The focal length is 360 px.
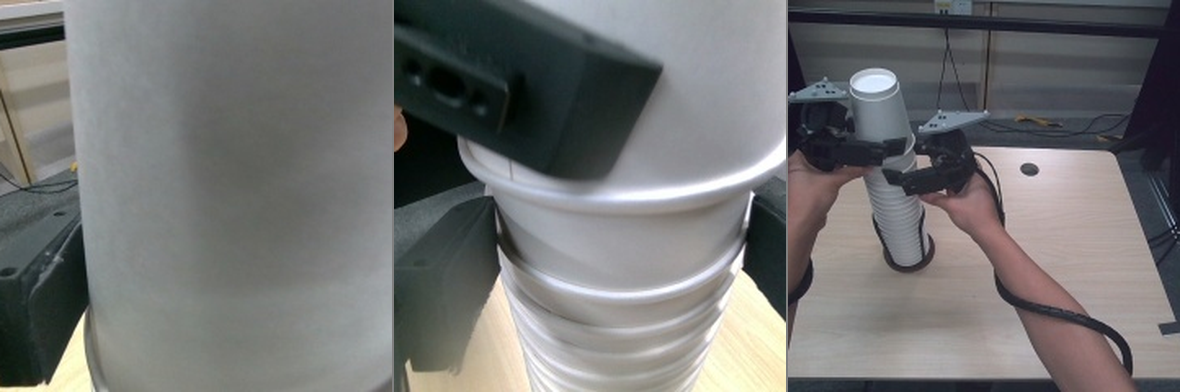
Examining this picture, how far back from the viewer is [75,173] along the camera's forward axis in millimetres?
1658

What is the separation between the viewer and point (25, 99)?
4.578ft

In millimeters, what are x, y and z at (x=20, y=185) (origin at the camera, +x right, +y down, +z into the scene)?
(-760, -46, 1558)

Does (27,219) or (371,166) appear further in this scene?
(27,219)

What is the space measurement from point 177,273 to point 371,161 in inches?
1.23

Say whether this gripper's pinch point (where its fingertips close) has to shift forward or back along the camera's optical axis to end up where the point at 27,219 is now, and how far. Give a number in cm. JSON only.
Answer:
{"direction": "forward", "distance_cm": 131.0}

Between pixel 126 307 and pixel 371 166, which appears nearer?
pixel 371 166

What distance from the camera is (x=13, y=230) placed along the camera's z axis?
137.2 cm

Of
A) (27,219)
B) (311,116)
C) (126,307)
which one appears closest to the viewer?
(311,116)

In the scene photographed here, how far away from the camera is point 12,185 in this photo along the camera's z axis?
5.051 ft

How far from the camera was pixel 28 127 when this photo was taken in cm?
146.5

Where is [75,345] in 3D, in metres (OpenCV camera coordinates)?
(-0.129, 0.162, 0.386)

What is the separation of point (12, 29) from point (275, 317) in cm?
103.9

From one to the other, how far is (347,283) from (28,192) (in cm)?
166.1

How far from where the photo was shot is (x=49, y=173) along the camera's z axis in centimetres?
164.4

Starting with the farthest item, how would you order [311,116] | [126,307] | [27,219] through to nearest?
[27,219] > [126,307] > [311,116]

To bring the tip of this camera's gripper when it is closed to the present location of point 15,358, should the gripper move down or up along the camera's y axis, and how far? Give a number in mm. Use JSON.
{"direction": "down", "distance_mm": 23}

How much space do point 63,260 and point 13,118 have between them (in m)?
1.511

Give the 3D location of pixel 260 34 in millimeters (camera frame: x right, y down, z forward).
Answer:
(7, -17, 37)

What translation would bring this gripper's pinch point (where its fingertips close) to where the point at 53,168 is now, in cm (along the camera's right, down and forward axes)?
(-66.9, -13.2, 153.8)

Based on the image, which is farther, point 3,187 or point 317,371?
point 3,187

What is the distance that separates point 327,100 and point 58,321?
67 mm

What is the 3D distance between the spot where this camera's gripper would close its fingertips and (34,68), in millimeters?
1487

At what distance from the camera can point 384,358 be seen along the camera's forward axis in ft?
0.204

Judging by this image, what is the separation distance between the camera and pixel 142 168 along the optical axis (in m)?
0.049

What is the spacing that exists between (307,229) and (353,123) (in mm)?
15

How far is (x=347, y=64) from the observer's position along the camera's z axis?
37 mm
